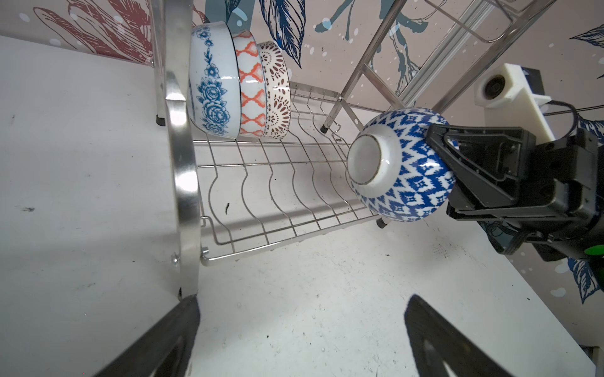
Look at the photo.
left/right distance from the fingertips to the blue bowl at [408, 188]
Answer in cm. Count right as positive.

9.7

What's the along-axis gap between the gripper tips and the rack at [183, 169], in cm?

4.3

How far forward of the tool tip is the blue bowl, along the tool axis, in cm?

10.4

sideways + vertical offset from gripper axis to the rack
Answer in cm. Count right and up as positive.

-6.1, 4.4

